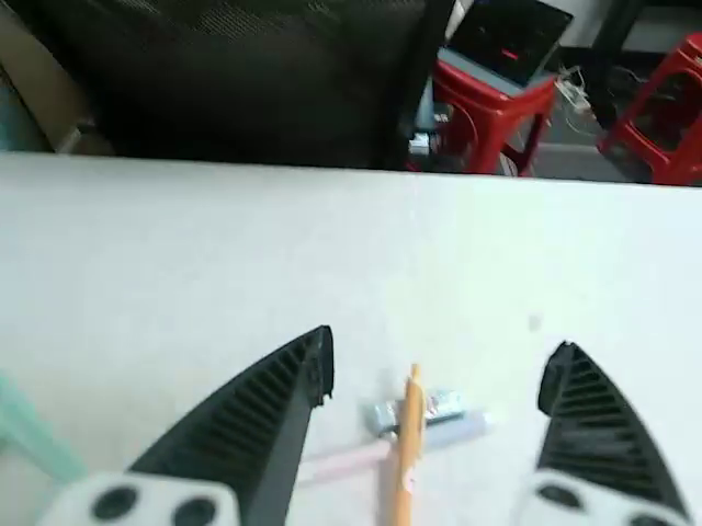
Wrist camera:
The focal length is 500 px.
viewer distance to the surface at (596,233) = 42.7 cm
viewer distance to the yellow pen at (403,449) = 29.8 cm
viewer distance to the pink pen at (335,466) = 30.2 cm
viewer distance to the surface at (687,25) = 154.7 cm
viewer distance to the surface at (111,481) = 7.8 cm
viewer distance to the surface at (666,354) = 36.1 cm
